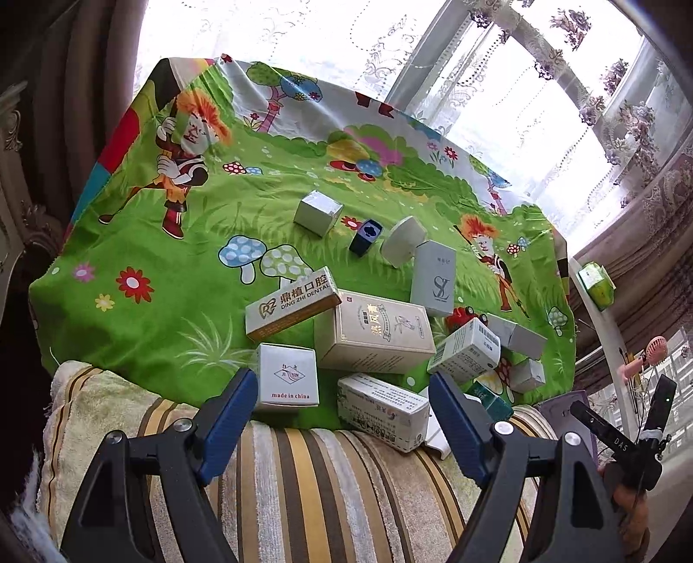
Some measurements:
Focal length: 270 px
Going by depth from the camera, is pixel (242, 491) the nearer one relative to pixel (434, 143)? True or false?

True.

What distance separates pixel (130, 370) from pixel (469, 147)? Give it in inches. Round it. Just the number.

32

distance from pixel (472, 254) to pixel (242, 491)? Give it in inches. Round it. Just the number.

21

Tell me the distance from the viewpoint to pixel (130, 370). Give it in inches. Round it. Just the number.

6

